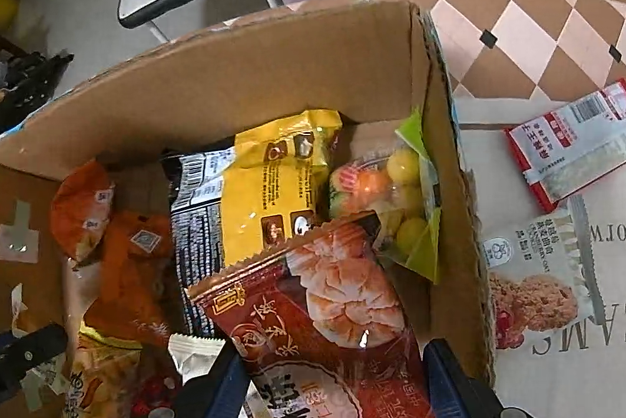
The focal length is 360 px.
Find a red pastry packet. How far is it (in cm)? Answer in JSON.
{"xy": [314, 318], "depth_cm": 10.4}
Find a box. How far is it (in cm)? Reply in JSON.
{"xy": [369, 62], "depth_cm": 15.6}
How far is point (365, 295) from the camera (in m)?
0.11
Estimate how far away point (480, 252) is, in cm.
10.4
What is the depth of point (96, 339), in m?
0.22
